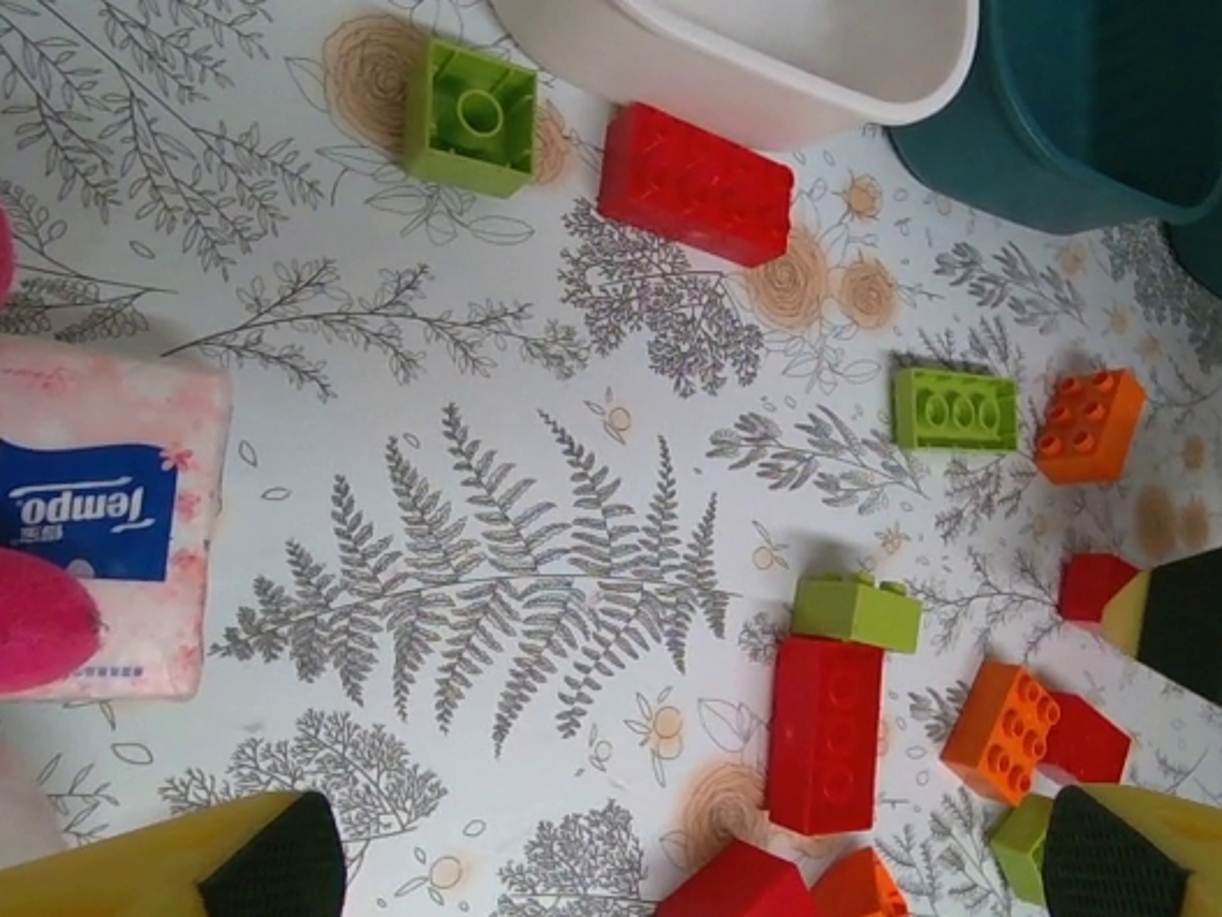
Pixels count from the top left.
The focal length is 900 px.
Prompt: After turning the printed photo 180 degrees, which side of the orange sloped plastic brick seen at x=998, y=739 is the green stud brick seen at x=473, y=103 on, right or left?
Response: right

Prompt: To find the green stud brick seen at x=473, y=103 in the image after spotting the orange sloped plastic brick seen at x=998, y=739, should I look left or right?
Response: left

